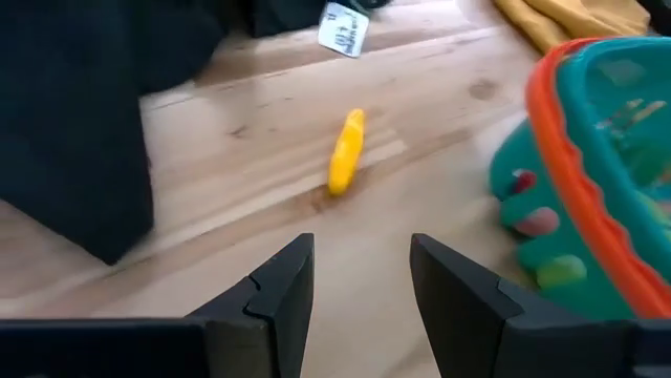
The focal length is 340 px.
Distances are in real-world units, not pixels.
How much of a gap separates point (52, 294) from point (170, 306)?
0.046m

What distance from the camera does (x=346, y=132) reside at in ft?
0.702

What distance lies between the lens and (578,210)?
148 mm

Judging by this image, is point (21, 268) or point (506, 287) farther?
point (21, 268)

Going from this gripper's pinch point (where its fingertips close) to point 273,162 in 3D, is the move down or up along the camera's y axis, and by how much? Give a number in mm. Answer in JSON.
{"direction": "up", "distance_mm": 37}

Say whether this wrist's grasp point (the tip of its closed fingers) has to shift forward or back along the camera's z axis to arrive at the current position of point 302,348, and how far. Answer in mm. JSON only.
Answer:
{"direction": "back", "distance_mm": 24}

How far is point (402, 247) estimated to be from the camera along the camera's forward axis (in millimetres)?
203

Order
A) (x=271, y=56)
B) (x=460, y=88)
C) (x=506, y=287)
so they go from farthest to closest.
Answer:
(x=460, y=88), (x=271, y=56), (x=506, y=287)

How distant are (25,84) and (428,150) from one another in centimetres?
22.8

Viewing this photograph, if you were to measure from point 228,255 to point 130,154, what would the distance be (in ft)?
0.217

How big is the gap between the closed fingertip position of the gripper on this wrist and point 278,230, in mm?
86

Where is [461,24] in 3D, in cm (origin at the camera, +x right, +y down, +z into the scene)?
(12.3, -16.6, 33.5)

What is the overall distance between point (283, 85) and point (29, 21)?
0.437 ft

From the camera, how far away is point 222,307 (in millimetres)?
61

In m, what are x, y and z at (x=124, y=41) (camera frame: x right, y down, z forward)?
(-0.110, -0.078, 0.174)

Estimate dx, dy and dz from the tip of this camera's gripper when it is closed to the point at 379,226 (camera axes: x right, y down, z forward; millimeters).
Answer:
(15, 2, 95)

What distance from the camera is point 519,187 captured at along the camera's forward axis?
218 mm

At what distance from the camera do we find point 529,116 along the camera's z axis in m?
0.171

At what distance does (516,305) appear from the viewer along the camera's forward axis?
2.47 inches

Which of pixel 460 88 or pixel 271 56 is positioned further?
pixel 460 88

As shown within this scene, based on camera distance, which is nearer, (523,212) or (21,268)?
(21,268)

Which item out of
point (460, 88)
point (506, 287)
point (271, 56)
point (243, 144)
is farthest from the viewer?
point (460, 88)

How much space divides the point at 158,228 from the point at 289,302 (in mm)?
124

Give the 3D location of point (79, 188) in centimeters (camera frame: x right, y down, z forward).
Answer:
(-11.0, -0.1, 14.3)

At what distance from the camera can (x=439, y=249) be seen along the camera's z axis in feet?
0.302

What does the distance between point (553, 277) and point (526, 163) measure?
0.221 feet

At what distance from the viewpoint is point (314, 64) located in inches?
9.73
